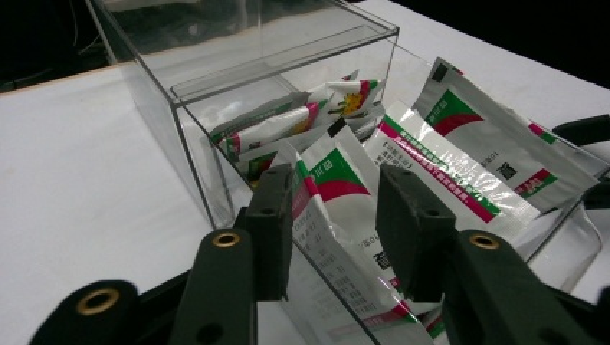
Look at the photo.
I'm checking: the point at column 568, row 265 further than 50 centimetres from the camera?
No.
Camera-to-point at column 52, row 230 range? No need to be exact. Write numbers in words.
Twenty-three centimetres.
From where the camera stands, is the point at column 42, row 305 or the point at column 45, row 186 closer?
The point at column 42, row 305.
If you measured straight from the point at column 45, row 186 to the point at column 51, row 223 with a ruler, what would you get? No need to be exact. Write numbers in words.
Four centimetres.
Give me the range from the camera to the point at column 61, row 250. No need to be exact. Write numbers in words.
Twenty-two centimetres.
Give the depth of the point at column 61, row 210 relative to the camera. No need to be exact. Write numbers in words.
Twenty-four centimetres.
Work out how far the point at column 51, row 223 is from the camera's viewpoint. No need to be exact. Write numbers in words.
Twenty-three centimetres.
